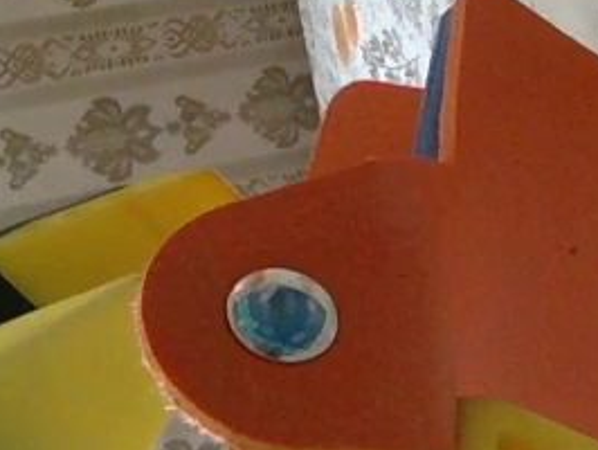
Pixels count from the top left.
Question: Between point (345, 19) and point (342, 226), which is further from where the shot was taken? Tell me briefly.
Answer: Looking at point (342, 226) and point (345, 19), the one further back is point (345, 19).

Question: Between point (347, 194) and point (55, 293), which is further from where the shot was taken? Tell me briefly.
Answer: Looking at point (55, 293) and point (347, 194), the one further back is point (55, 293).

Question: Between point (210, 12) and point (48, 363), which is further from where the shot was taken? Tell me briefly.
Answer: Looking at point (48, 363) and point (210, 12), the one further back is point (210, 12).

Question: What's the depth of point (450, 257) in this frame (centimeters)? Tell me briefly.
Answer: Point (450, 257) has a depth from the camera of 8.9 cm.

